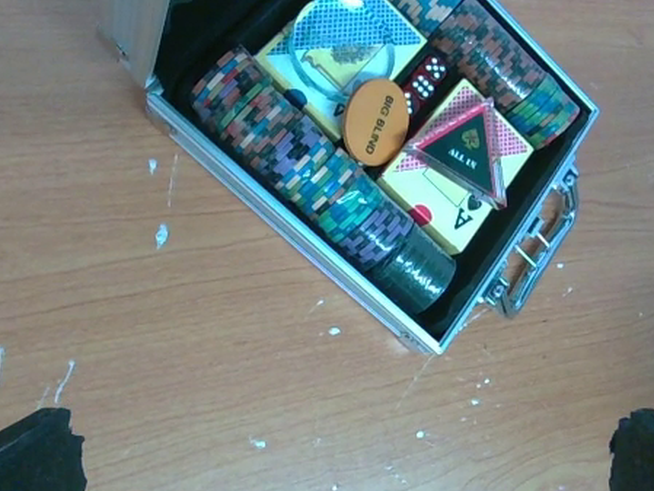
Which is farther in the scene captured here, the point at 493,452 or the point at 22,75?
the point at 493,452

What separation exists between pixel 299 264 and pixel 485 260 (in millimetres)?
107

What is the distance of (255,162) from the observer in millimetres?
296

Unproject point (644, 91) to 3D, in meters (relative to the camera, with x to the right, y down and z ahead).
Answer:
(0.250, -0.121, 0.438)

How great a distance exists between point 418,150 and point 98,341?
199 mm

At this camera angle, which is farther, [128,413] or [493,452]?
[493,452]

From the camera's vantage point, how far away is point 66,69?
303mm

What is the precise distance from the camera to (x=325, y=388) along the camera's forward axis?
0.321m

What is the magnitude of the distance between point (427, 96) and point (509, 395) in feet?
0.634

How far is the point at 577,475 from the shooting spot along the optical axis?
1.193 feet

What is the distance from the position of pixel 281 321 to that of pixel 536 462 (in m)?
0.187

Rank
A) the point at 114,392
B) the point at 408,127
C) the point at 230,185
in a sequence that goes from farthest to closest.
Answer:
the point at 408,127, the point at 230,185, the point at 114,392

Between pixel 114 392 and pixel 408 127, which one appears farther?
pixel 408 127

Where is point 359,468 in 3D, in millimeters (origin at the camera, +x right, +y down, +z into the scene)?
(18, 125, 320)

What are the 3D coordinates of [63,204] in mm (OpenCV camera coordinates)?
(-135, -21, 293)

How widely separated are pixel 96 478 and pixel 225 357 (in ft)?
0.272

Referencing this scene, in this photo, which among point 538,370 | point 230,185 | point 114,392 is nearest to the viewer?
point 114,392

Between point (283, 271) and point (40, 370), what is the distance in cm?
13.1

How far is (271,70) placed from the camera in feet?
1.018

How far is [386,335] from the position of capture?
33.7 centimetres

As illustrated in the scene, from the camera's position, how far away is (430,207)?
0.327m

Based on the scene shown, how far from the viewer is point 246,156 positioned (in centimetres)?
29.7

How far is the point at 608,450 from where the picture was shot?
0.374 m
